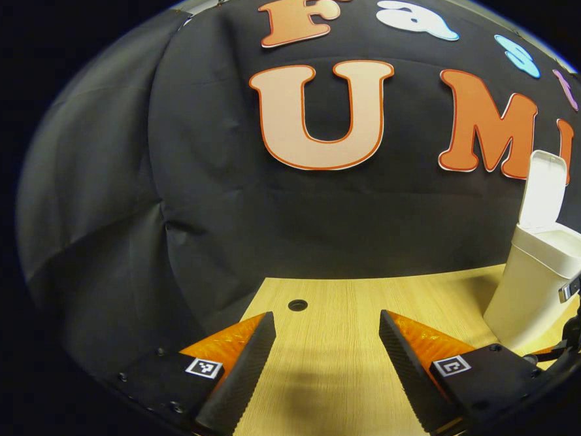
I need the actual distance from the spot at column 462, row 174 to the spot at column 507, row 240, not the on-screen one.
0.297 meters.
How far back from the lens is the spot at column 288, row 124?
0.418 meters.
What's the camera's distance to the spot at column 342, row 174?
0.436 meters.
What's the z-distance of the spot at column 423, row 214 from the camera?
0.415 meters.
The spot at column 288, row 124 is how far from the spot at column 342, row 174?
0.175 meters.
